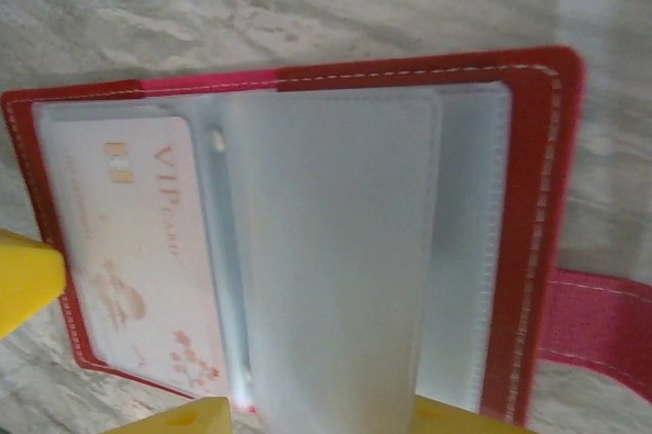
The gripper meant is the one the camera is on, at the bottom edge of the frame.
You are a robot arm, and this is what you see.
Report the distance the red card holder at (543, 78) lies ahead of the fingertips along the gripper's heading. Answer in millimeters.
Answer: 12 mm or so.
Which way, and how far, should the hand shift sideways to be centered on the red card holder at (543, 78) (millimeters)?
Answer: My estimate is 42 mm to the right.
